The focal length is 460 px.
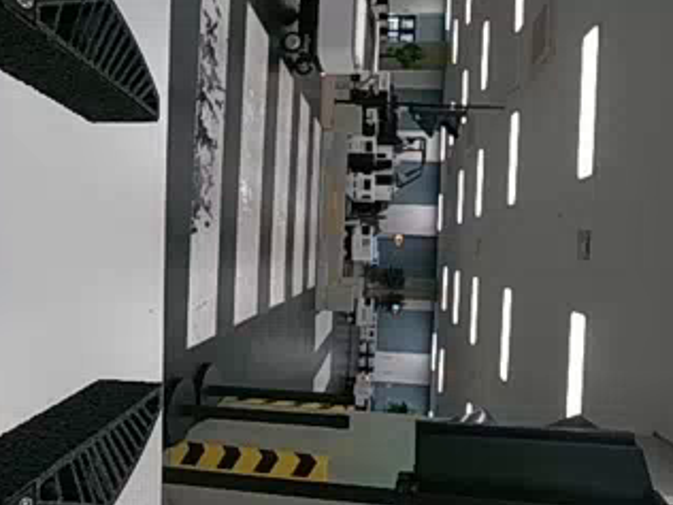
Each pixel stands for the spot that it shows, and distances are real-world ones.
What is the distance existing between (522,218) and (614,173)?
2.286m

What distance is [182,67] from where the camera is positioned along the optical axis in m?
2.260

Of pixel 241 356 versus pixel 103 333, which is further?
pixel 241 356

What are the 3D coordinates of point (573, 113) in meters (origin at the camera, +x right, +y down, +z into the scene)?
(2.190, -1.279, 4.241)

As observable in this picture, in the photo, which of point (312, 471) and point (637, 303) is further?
point (637, 303)

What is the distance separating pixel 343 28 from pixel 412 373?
32.383ft

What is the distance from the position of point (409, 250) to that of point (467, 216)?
270.5cm

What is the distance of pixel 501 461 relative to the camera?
1483 mm

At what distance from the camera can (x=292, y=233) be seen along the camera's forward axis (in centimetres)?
494.9

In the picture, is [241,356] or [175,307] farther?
[241,356]

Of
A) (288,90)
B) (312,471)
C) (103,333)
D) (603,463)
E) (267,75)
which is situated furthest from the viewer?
(288,90)

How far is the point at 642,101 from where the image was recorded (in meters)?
3.092

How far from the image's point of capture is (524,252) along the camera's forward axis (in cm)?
559.3

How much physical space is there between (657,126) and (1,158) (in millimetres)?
3503

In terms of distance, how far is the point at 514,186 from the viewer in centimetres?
613.7

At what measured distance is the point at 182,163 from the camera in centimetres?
230.6

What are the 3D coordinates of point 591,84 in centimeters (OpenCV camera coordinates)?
(214.3, -142.0, 386.6)

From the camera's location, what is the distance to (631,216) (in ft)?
10.396

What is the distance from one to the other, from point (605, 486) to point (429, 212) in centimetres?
1068.9

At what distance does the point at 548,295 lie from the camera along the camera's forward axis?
469.8 cm

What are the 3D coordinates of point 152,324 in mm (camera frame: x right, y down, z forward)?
(-243, 96, 609)

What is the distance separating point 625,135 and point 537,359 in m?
2.574

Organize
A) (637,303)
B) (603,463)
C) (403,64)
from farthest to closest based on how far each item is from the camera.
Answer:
(403,64) → (637,303) → (603,463)
